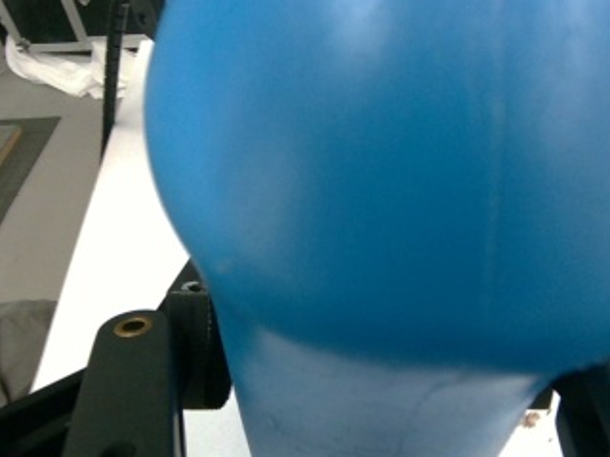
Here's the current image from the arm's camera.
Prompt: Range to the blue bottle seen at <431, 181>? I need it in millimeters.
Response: It's 41 millimeters away.

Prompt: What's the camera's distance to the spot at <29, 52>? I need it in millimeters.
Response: Maybe 1840 millimeters.

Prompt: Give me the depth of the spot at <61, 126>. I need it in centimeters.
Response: The camera is 159 centimeters from the spot at <61, 126>.

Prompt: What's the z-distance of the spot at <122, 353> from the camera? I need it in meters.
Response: Depth: 0.07 meters.

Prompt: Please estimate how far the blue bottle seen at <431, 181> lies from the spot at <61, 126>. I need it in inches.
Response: Just about 73 inches.

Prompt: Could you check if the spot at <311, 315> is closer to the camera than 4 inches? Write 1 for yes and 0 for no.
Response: 1

